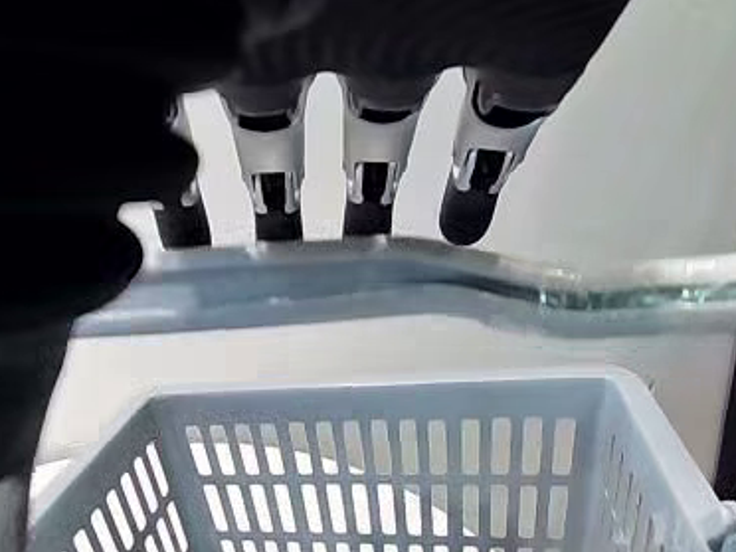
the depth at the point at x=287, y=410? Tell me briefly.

The camera is 31.4 centimeters from the point at x=287, y=410.

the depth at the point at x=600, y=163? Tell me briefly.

The camera is 59.9 centimeters from the point at x=600, y=163.

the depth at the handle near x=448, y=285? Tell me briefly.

The camera is 10.4 centimeters from the handle near x=448, y=285.

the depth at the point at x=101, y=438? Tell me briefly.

The camera is 28.5 centimeters from the point at x=101, y=438.

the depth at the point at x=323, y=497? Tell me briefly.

The camera is 33.4 centimeters from the point at x=323, y=497.

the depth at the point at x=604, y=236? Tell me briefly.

The camera is 62.1 centimeters from the point at x=604, y=236.

